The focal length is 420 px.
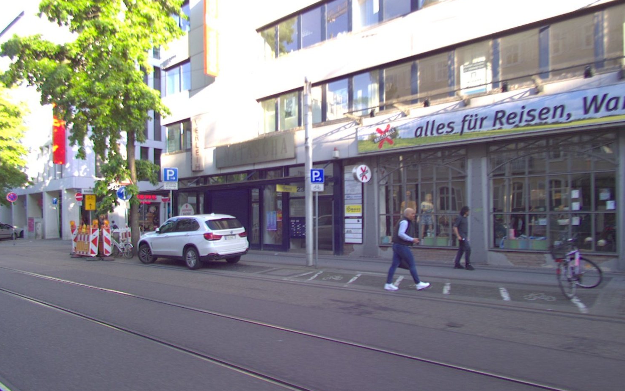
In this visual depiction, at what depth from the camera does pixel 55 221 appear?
33.9 metres

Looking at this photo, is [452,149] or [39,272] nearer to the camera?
[39,272]

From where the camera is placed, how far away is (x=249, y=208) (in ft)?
63.5

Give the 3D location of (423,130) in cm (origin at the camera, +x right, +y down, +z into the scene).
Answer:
(353, -200, 1387)

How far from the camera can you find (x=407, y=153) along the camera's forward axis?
15.3m

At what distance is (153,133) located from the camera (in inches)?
1405

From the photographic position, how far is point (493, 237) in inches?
525

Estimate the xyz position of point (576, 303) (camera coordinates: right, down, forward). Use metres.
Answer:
(4.58, 1.83, 7.58)

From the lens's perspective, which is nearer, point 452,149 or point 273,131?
point 452,149

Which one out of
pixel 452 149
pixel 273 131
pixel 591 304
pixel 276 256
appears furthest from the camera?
pixel 273 131

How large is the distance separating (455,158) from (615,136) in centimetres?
403

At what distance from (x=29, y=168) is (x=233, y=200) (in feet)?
87.5

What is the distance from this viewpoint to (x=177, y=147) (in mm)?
23404

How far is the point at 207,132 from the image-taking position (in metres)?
20.8

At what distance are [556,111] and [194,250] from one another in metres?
11.0

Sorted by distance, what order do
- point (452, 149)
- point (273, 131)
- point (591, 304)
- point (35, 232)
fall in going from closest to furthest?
point (591, 304)
point (452, 149)
point (273, 131)
point (35, 232)

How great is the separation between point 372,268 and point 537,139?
619 centimetres

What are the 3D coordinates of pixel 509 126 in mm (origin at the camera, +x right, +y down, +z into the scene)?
(5525, -1878, 12357)

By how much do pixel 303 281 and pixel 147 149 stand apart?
28.8 meters

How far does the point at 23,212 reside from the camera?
38922mm

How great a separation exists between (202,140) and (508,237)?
1448 cm

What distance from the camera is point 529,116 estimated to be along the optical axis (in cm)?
1205

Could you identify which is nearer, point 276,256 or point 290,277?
point 290,277
